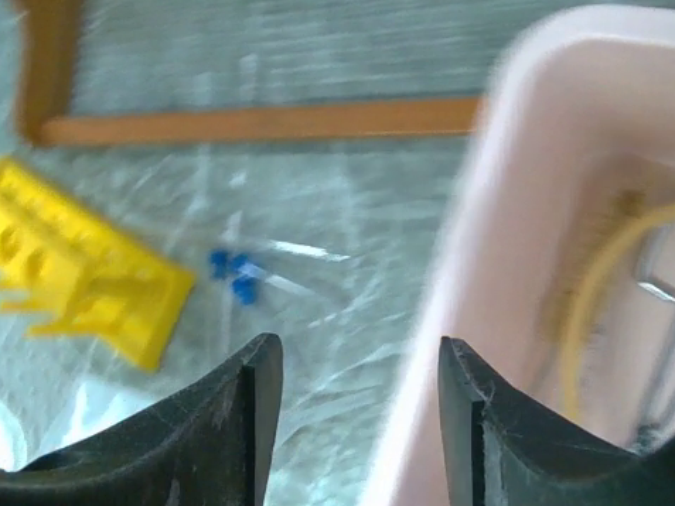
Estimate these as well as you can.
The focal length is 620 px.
Compared with the spot at pixel 667,31, is the spot at pixel 176,467 closer to the camera? (yes/no) Answer: Yes.
Give me the direct distance from the spot at pixel 38,266 to the spot at pixel 535,349. Answer: approx 29.8cm
Work out how far the spot at pixel 319,427 is from the camera's viewpoint. Answer: That's 38.3cm.
Compute the depth of the spot at pixel 563,414 in camera coordinates. Answer: It's 30.3cm away.
How far back from the lens is the spot at pixel 473,289? Answer: Roughly 20.9cm.
What depth would a depth sensor at the camera report for the spot at pixel 535,349? Answer: The camera is 29.3cm from the spot at pixel 535,349.
